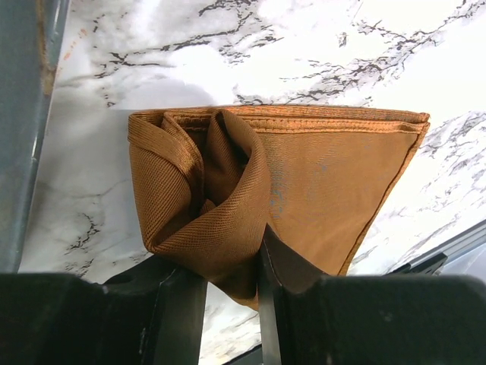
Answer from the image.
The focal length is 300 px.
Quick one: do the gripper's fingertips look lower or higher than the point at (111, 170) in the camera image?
Lower
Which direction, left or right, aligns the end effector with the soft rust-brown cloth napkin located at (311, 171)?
Right
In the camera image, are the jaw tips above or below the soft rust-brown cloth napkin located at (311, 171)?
Below
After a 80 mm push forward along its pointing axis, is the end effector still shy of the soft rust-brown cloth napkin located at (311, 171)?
No
